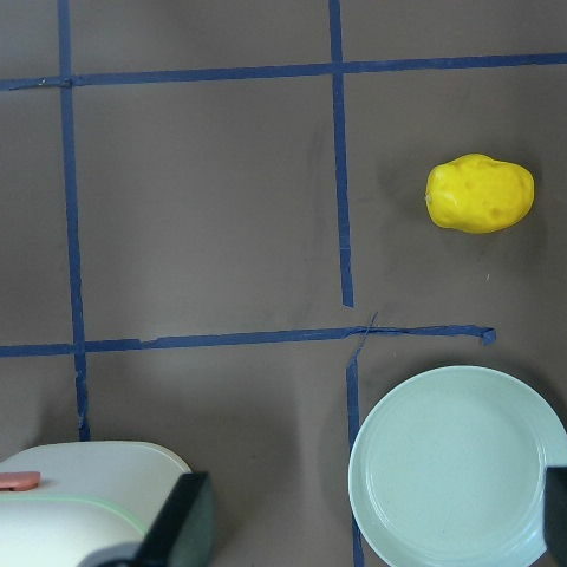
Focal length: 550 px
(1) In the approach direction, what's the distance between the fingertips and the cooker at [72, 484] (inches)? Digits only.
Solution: 7.7
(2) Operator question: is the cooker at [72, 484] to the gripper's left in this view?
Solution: yes
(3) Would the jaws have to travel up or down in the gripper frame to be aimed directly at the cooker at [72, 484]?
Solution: down
